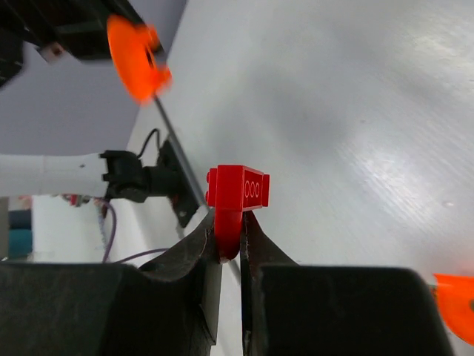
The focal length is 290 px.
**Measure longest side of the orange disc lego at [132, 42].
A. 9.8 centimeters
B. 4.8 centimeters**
B.

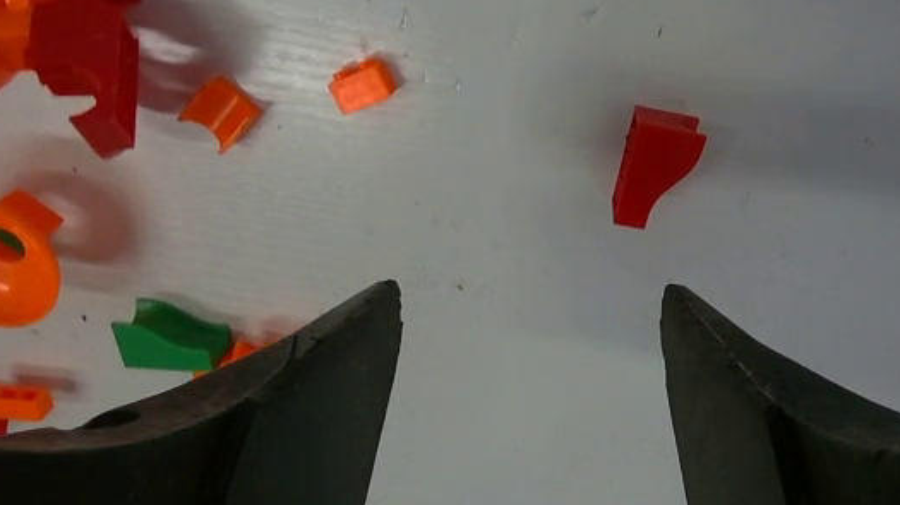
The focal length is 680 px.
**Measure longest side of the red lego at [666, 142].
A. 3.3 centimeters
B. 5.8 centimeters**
A.

